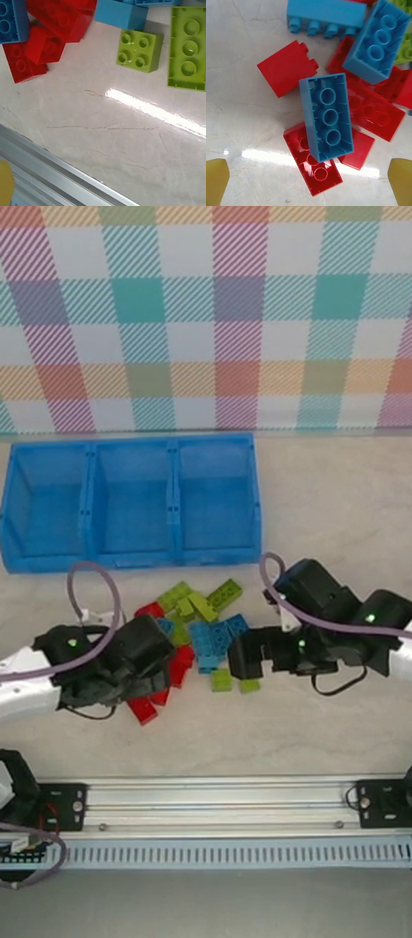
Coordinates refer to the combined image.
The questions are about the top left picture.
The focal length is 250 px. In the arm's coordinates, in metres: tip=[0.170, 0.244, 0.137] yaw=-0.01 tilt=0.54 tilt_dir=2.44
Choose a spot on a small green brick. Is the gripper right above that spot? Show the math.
Small green brick: at (140, 50)
Where the gripper would land: (202, 101)
Error right in the image ≈ -0.046 m
Error up in the image ≈ 0.043 m
Image right, in the arm's axes = (cos(yaw), sin(yaw)) = (cos(-0.01), sin(-0.01)) = (1.000, -0.010)
Image up, in the arm's axes = (-sin(yaw), cos(yaw)) = (0.010, 1.000)
Move = error right * image right + error up * image up = -0.046 * (1.000, -0.010) + 0.043 * (0.010, 1.000) = (-0.046, 0.043) m
New position = tip + move = (0.170, 0.244) + (-0.046, 0.043) = (0.124, 0.287) m
Distance to move = sqrt((-0.046)^2 + 0.043^2) = 0.063 m
Lined up (within 0.02 m)? 0.063 >= 0.02, so no
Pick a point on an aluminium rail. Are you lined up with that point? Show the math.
Aluminium rail: at (72, 182)
Where the gripper would land: (202, 101)
Error right in the image ≈ -0.146 m
Error up in the image ≈ -0.108 m
Image right, in the arm's axes = (cos(yaw), sin(yaw)) = (cos(-0.01), sin(-0.01)) = (1.000, -0.010)
Image up, in the arm's axes = (-sin(yaw), cos(yaw)) = (0.010, 1.000)
Move = error right * image right + error up * image up = -0.146 * (1.000, -0.010) + (-0.108) * (0.010, 1.000) = (-0.147, -0.107) m
New position = tip + move = (0.170, 0.244) + (-0.147, -0.107) = (0.023, 0.137) m
Distance to move = sqrt((-0.147)^2 + (-0.107)^2) = 0.182 m
Lined up (within 0.02 m)? 0.182 >= 0.02, so no
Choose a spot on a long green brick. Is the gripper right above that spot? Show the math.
Long green brick: at (191, 47)
Where the gripper would land: (202, 101)
Error right in the image ≈ -0.007 m
Error up in the image ≈ 0.044 m
Image right, in the arm's axes = (cos(yaw), sin(yaw)) = (cos(-0.01), sin(-0.01)) = (1.000, -0.010)
Image up, in the arm's axes = (-sin(yaw), cos(yaw)) = (0.010, 1.000)
Move = error right * image right + error up * image up = -0.007 * (1.000, -0.010) + 0.044 * (0.010, 1.000) = (-0.007, 0.044) m
New position = tip + move = (0.170, 0.244) + (-0.007, 0.044) = (0.163, 0.288) m
Distance to move = sqrt((-0.007)^2 + 0.044^2) = 0.045 m
Lined up (within 0.02 m)? 0.045 >= 0.02, so no
